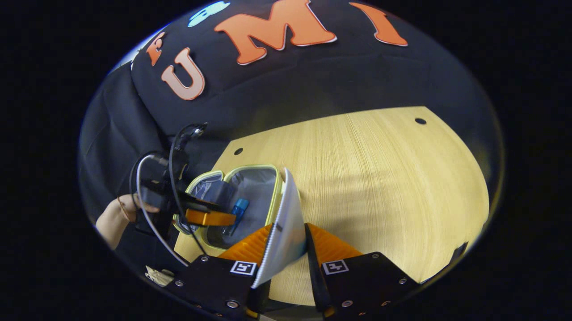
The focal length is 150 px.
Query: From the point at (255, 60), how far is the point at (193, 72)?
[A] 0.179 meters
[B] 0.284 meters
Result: B
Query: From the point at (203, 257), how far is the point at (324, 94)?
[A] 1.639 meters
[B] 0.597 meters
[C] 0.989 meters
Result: B
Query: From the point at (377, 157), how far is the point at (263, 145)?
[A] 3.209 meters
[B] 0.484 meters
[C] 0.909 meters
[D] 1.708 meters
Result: B
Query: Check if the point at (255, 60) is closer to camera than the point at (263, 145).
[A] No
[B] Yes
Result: B
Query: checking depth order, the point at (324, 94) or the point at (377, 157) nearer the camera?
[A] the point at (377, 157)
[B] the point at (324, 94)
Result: A
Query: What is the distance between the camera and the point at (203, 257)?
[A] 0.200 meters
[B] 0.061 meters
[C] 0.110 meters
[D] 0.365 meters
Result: B
